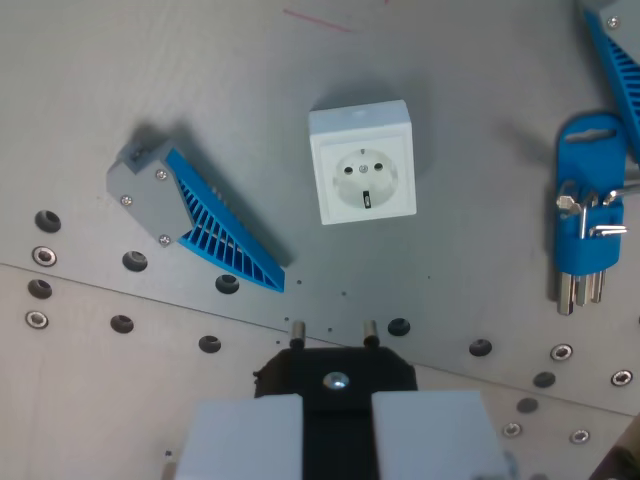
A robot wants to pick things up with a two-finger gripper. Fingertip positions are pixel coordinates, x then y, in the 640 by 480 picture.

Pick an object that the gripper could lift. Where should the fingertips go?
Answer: [[174, 250], [245, 185]]

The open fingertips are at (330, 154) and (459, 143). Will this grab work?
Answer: No

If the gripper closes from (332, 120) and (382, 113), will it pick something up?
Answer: No

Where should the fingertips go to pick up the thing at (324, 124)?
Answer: [[298, 166], [425, 152]]

